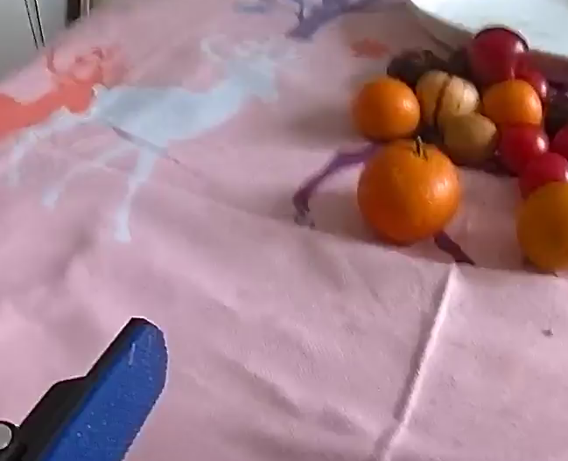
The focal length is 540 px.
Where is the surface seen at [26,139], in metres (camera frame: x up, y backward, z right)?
(0.052, -0.309, -0.164)

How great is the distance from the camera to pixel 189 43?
1.341 ft

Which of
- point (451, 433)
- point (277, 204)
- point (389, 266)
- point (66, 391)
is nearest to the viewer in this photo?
point (66, 391)

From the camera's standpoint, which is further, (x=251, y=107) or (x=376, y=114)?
(x=251, y=107)

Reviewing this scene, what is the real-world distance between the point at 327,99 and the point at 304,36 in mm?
111

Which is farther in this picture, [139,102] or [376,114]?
[139,102]

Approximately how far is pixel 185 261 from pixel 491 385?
0.440ft

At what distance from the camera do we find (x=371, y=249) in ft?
0.741

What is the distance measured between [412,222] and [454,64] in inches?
5.96

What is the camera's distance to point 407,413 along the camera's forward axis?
0.169 meters

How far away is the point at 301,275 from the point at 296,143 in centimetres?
10.5

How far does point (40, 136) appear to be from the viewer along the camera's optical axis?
1.029ft

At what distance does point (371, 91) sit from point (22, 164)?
206 mm

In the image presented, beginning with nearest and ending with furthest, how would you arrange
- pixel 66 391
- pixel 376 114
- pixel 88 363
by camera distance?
pixel 66 391
pixel 88 363
pixel 376 114

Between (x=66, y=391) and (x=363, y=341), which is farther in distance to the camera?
(x=363, y=341)

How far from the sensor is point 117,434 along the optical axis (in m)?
0.095

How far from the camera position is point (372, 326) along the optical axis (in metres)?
0.199

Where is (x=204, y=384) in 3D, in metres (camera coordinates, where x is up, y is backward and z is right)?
(-0.054, -0.185, -0.029)

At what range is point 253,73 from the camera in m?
0.367

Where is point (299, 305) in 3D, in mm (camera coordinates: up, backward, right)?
(-29, -210, 6)

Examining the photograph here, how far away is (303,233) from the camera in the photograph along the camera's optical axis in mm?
240

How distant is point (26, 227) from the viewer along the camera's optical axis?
0.815 feet

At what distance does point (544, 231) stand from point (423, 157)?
60 millimetres
